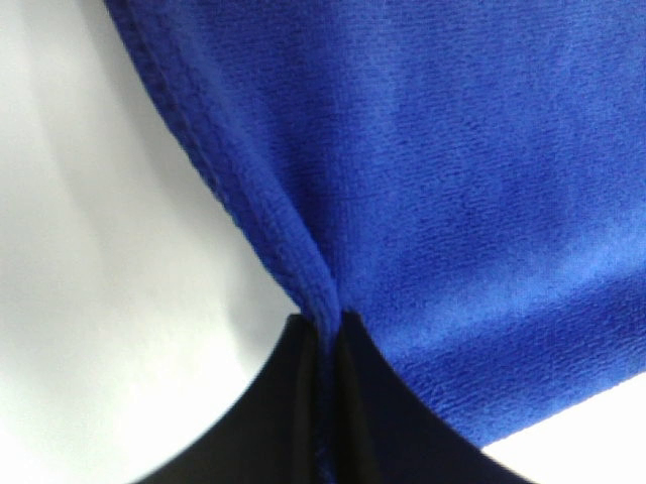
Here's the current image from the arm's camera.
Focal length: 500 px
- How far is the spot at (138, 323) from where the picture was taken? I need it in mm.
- 133 millimetres
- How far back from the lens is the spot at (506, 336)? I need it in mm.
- 165 millimetres
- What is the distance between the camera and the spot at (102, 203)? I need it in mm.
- 120 millimetres
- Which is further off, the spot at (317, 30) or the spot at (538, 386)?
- the spot at (538, 386)
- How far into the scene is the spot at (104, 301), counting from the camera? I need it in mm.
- 128 millimetres
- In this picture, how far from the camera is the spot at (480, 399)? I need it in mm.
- 160 millimetres
